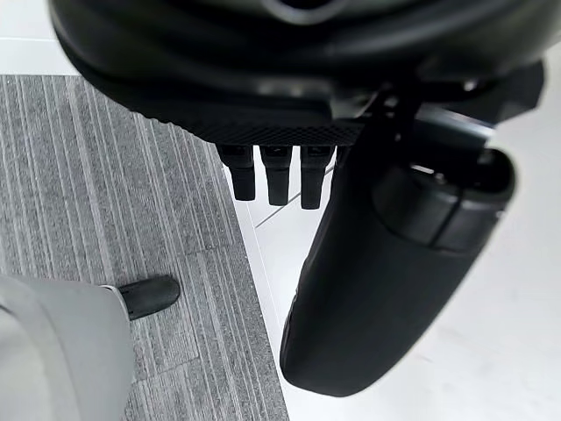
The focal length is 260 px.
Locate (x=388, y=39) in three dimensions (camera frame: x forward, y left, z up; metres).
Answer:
(0.039, -0.014, 0.028)

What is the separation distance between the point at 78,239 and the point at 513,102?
64.6 centimetres

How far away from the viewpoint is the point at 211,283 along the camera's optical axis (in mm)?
587

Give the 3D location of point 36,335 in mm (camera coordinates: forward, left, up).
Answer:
(171, 171, -75)

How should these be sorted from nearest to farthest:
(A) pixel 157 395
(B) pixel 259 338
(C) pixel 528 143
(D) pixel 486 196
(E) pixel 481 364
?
(D) pixel 486 196 < (C) pixel 528 143 < (E) pixel 481 364 < (A) pixel 157 395 < (B) pixel 259 338

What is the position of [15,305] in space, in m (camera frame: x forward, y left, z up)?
(0.169, 0.184, -0.055)

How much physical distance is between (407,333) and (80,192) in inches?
25.88

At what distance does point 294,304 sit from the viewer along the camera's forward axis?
0.215ft

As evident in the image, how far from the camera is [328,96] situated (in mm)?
48

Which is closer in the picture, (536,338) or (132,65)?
(132,65)

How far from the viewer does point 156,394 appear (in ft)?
1.64

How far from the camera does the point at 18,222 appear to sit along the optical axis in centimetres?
47.1

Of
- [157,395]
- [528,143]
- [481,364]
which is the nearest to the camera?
[528,143]

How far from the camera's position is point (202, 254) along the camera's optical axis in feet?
1.95

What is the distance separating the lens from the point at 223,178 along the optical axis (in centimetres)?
65.8

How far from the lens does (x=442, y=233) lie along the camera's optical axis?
4.2 centimetres

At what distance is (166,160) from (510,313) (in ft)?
2.15

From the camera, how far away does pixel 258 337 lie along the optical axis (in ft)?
1.97

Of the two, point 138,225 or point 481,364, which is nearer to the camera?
point 481,364

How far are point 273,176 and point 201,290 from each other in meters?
0.51

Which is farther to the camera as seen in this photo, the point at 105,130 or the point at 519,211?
the point at 105,130

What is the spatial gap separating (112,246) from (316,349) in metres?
0.59
